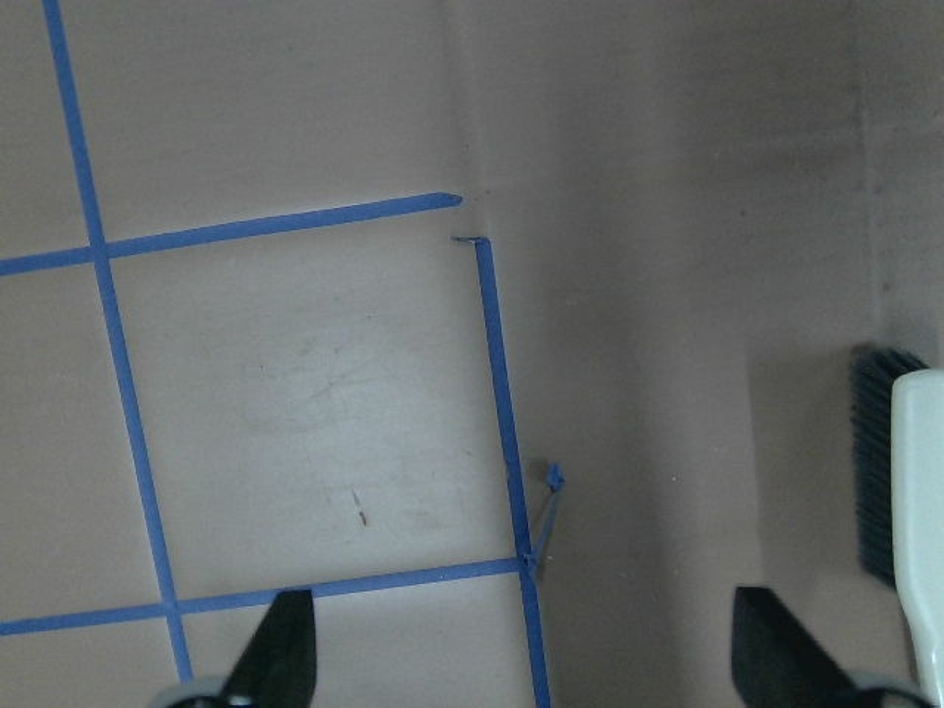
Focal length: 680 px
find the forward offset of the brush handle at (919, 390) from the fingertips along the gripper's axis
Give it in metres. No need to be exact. 0.22
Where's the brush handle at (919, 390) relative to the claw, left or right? right
